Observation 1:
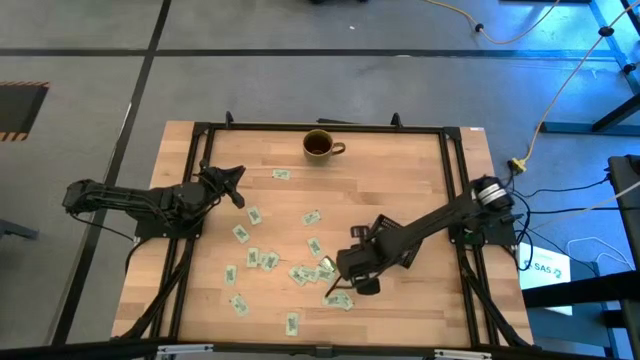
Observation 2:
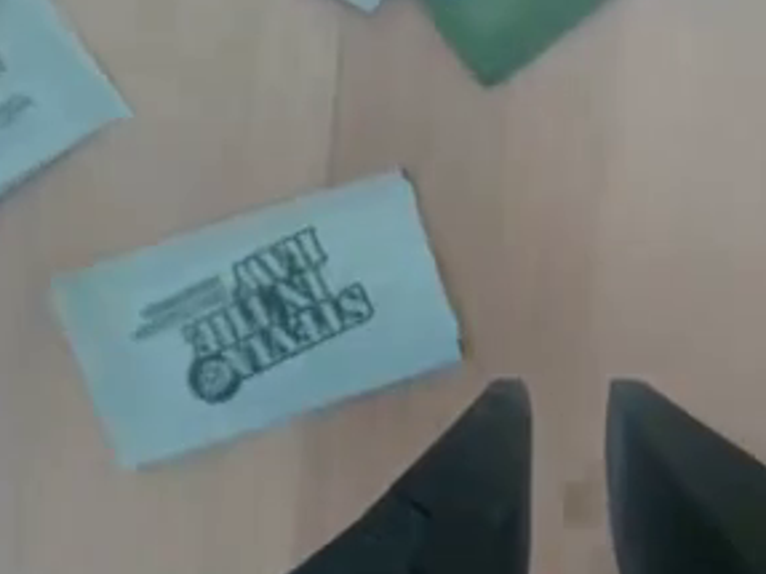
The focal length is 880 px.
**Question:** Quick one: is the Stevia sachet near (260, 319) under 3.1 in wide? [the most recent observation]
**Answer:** Yes.

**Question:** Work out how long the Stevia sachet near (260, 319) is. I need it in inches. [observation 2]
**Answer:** 2.4 in.

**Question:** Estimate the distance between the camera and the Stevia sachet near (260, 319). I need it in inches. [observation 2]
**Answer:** 5.8 in.

